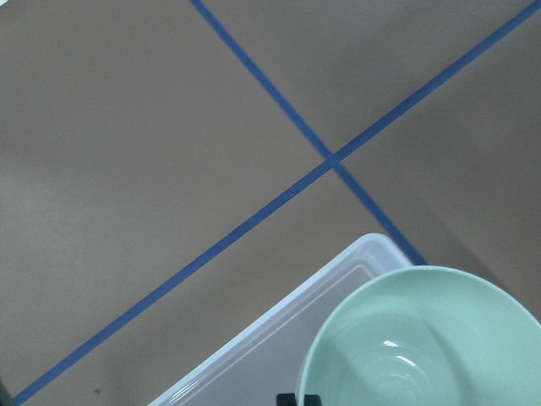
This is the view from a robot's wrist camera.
Depth reading at the spot at <115, 62>? 43.1 centimetres
Work out how far the spot at <398, 254> is from the camera's viewpoint. 35.8 centimetres
From this vantage point, how far off is the spot at <166, 95>? 41.7 centimetres
distance camera the spot at <250, 394> 35.0 centimetres
